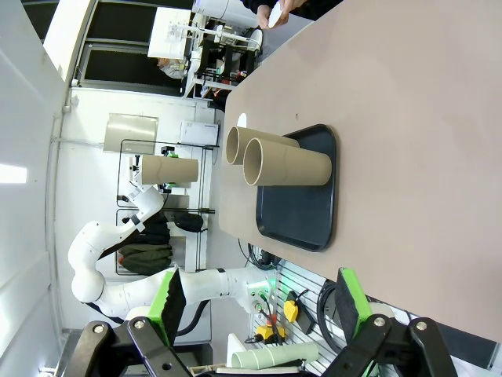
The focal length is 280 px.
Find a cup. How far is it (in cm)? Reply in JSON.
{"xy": [272, 164], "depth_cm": 47.9}
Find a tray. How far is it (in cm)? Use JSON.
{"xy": [295, 215], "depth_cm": 65.8}
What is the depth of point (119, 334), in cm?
9.9
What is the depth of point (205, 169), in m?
4.526
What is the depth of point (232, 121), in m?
1.113
